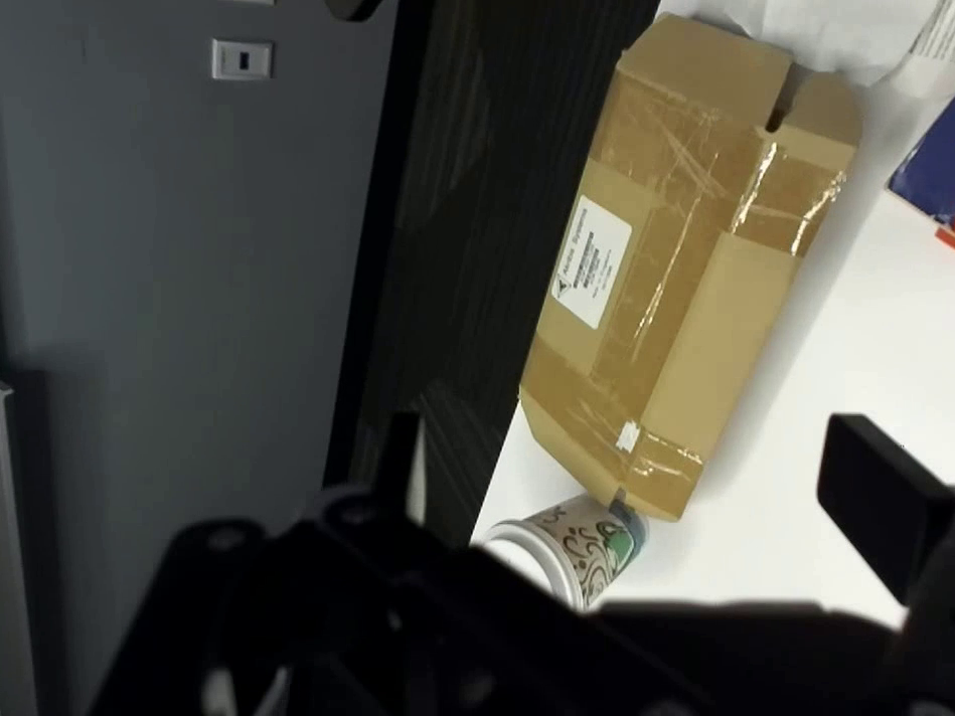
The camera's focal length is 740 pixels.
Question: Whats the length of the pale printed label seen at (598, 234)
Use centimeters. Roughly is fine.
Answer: 7 centimeters

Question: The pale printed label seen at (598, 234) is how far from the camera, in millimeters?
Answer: 467 millimeters

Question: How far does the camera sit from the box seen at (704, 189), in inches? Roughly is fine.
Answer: 16 inches

